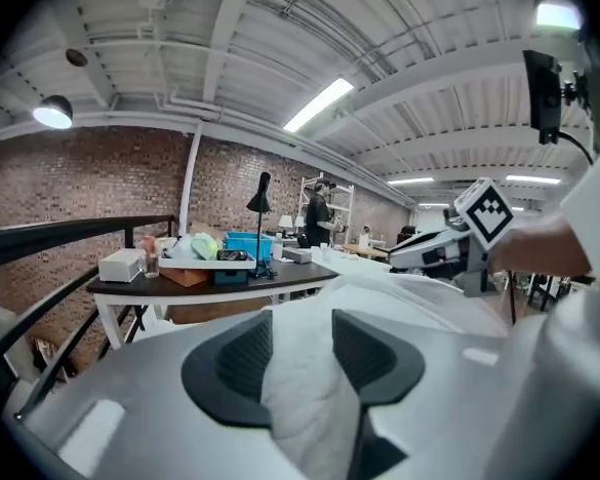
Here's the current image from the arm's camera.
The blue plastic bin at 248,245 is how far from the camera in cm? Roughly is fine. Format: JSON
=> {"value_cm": 94}
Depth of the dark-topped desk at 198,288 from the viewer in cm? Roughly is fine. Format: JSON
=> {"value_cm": 53}
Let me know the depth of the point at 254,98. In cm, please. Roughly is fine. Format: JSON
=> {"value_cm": 191}
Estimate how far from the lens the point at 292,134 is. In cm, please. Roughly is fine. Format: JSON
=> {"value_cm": 243}
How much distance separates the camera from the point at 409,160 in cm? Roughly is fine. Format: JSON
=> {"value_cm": 320}
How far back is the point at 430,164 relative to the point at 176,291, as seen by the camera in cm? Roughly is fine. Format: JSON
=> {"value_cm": 261}
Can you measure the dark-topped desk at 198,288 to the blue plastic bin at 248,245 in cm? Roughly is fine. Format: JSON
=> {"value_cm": 44}
